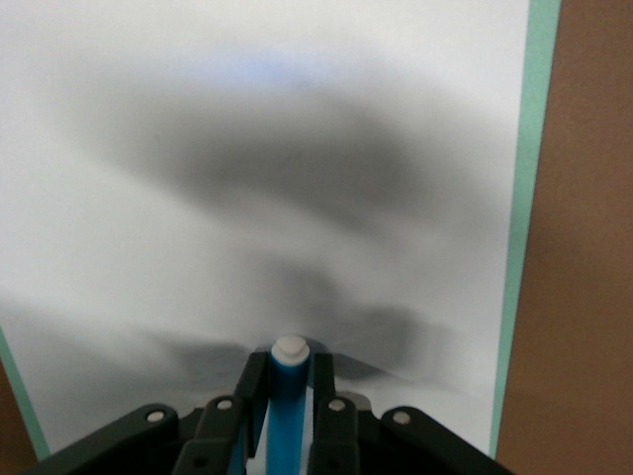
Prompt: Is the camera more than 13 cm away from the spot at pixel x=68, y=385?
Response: Yes.

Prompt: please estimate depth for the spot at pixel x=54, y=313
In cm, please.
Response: Close to 16.1 cm.

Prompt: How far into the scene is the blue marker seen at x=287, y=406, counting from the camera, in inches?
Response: Approximately 6.0 in.

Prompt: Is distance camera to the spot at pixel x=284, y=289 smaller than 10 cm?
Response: No.

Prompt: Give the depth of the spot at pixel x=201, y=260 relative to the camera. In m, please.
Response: I'd say 0.150 m.

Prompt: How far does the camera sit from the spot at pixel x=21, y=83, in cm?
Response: Roughly 13.1 cm from the viewpoint.

